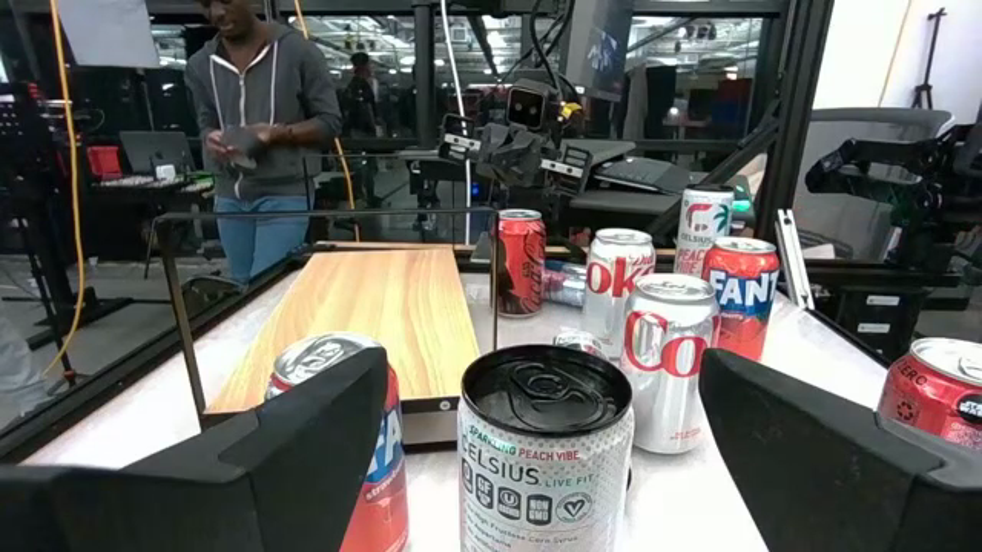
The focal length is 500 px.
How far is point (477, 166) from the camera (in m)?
0.589
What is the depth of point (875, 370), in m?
0.481
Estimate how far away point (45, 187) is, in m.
1.906
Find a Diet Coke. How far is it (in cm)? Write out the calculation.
Location: (672, 312)
Edge pixels: (654, 452), (678, 274)
Span in the image = √((678 − 654)² + (452 − 274)²) = 180 px
Physical span ≈ 12.7 cm
Depth = focal length × physical span ÷ span in the image = 500 × 12.7 ÷ 180 = 35.3 cm
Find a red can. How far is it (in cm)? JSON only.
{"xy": [932, 388], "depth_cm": 24.1}
